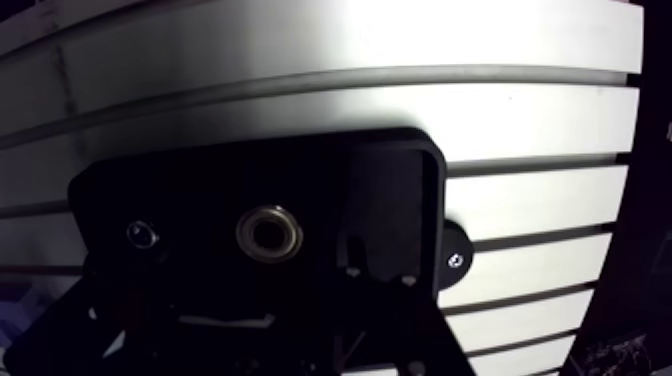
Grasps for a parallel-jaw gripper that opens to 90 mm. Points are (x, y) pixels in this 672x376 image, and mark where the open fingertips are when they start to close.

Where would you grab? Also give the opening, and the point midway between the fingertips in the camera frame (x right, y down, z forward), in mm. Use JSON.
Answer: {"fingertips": [[377, 179], [478, 149]], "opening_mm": 53, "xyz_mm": [47, -17, 182]}

